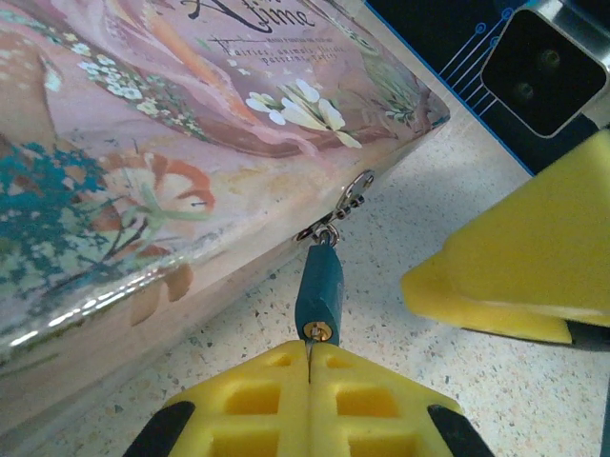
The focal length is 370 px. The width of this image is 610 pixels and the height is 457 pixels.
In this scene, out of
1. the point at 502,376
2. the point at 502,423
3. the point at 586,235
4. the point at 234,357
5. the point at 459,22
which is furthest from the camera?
the point at 459,22

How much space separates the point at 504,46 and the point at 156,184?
0.15 m

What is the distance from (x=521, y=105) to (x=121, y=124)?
0.502 ft

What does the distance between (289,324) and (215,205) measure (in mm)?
108

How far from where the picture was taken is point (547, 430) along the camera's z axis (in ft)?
0.71

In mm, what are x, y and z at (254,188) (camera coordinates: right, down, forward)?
(-11, -8, 80)

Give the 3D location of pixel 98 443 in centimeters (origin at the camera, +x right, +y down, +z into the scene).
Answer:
(-6.0, 6.3, 10.7)

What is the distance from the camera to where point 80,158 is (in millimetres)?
62

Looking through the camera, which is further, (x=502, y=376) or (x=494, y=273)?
(x=502, y=376)

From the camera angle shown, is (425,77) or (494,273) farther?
(425,77)

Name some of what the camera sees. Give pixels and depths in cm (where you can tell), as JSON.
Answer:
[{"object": "teal padlock", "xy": [318, 286], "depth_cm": 9.9}, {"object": "hasp", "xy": [343, 203]}]

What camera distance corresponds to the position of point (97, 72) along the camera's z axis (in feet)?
0.25

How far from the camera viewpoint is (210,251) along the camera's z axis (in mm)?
66

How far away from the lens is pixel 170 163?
71mm

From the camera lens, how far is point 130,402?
117 millimetres

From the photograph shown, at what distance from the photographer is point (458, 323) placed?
141mm

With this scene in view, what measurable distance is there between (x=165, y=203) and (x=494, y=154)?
0.56m

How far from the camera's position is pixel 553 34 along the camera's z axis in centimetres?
13.0
